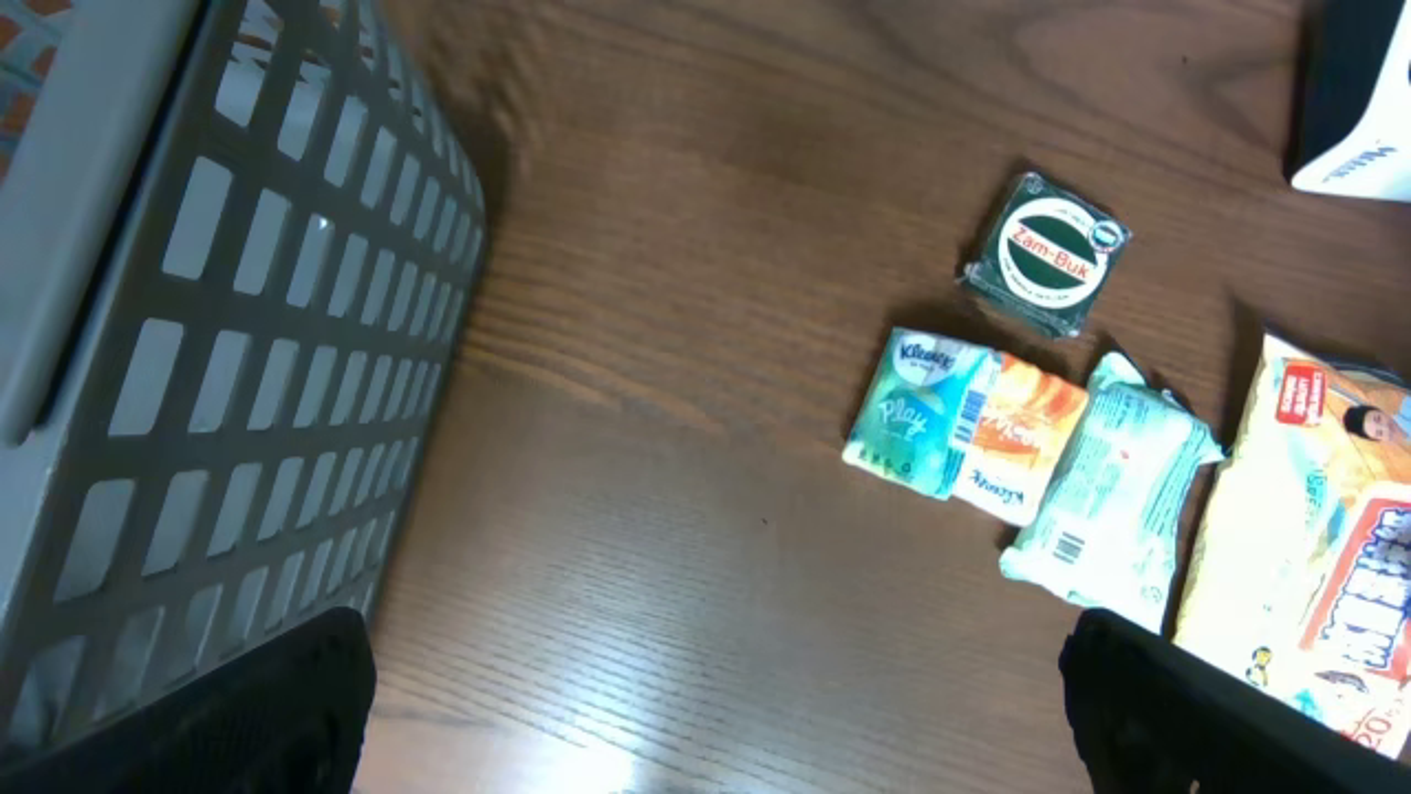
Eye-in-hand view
<question>Determine whether the small green packet seen at (1054, 241) is narrower than 2 inches. Yes or no?</question>
<answer>no</answer>
<question>Compute the norm of the vector from the small green packet seen at (1054, 241) to the grey slotted basket seen at (208, 470).</question>
<answer>14.3 inches</answer>
